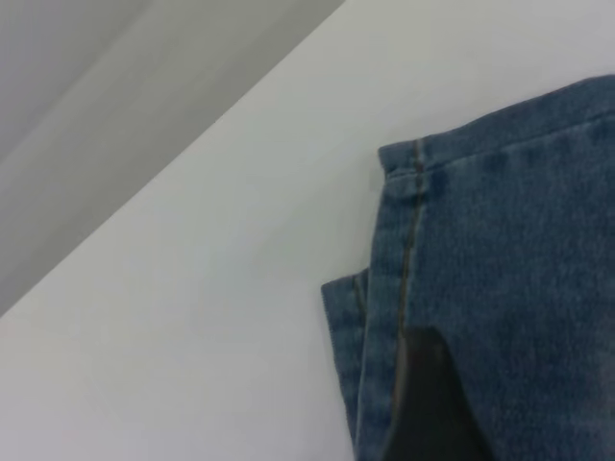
Depth-wise, of the spot at pixel (513, 264) and the spot at pixel (103, 343), the nearer is the spot at pixel (513, 264).
distance from the spot at pixel (430, 276) to the spot at pixel (136, 371) is roughly 0.15 m
Judging by eye, the spot at pixel (549, 149) is 0.21 m from the camera.
Weighing the spot at pixel (136, 371) against the spot at pixel (554, 157) for camera distance, the nearer is the spot at pixel (554, 157).
The camera depth at the spot at pixel (430, 276) is 0.22 m.
Measured in 3D, the distance from the spot at pixel (103, 343) to the spot at pixel (554, 157) is 0.22 m.
The spot at pixel (494, 208) appears at a camera distance of 0.21 m.
